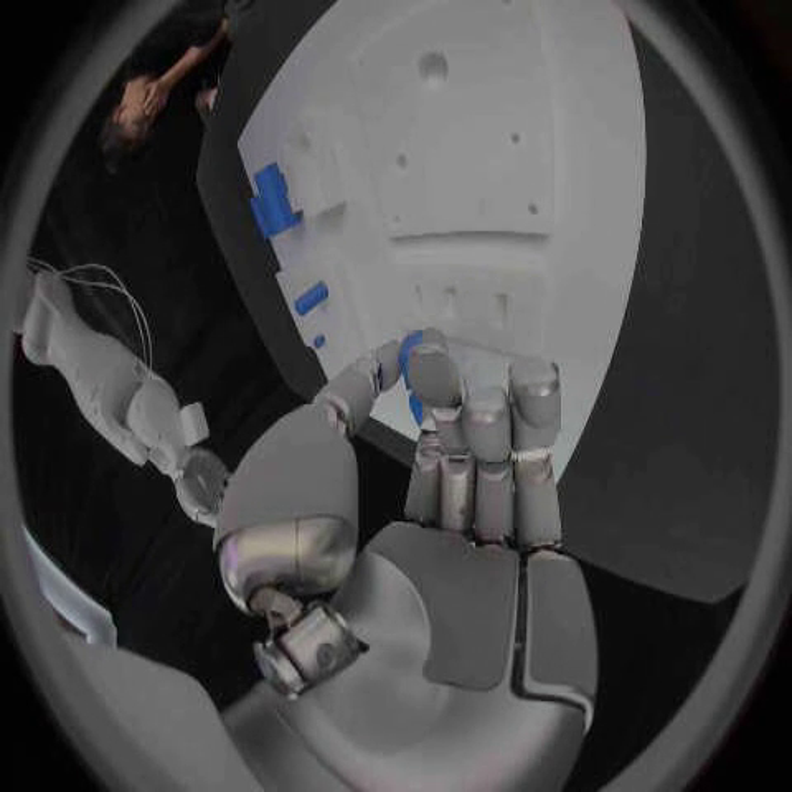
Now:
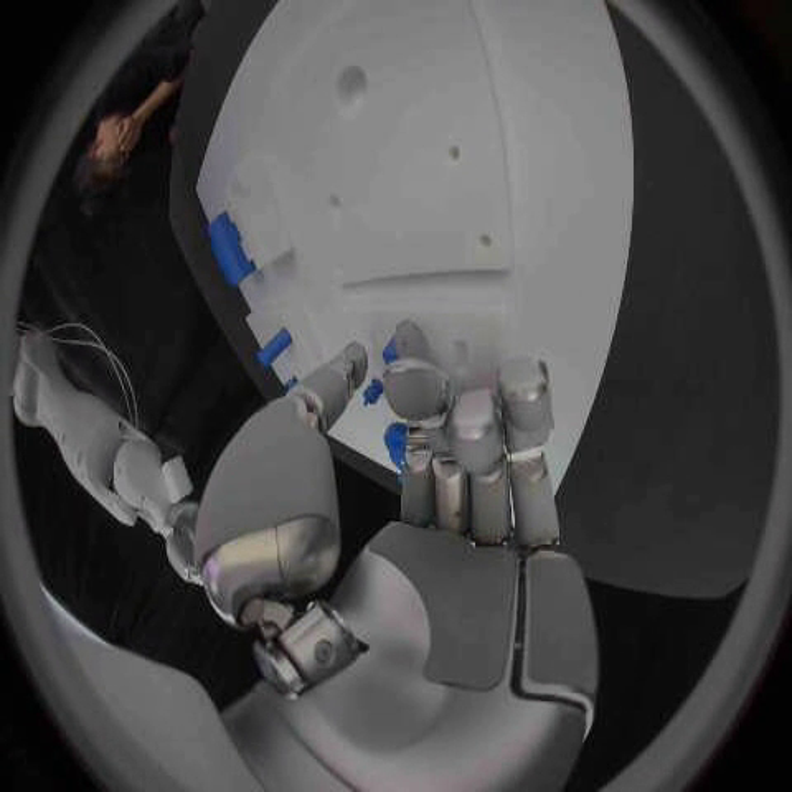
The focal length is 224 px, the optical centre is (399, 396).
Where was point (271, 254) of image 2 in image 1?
[326, 203]
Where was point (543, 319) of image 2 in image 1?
[572, 283]
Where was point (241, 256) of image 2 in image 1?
[286, 207]
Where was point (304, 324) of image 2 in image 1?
[344, 277]
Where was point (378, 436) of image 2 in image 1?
[401, 399]
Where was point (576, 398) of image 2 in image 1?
[596, 359]
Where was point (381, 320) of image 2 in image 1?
[430, 272]
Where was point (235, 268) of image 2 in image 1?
[277, 217]
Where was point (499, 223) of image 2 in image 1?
[543, 198]
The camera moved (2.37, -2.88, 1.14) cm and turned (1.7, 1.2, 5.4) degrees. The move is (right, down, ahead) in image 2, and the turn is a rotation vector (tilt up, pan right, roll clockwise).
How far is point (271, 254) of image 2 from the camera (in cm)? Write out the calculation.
Same point in image 1: (326, 203)
Lens distortion: too large to triangulate
Depth by eye: about 14.3 cm
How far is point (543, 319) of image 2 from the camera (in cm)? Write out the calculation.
Same point in image 1: (572, 283)
Lens distortion: too large to triangulate
Depth by eye: about 9.3 cm
